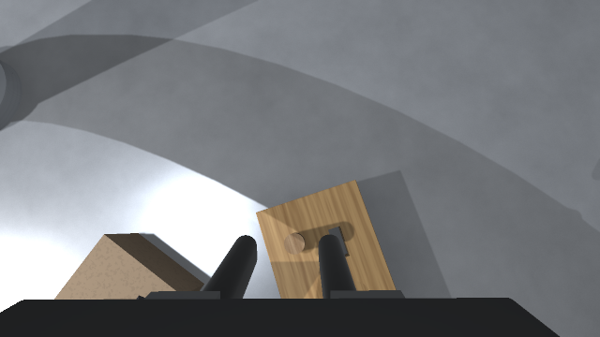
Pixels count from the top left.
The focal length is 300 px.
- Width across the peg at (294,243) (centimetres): 1.6
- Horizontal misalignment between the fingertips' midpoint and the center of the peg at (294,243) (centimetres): 0.1
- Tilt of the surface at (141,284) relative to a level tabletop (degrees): 0
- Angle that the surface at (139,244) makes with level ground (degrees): 90
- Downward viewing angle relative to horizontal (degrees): 79
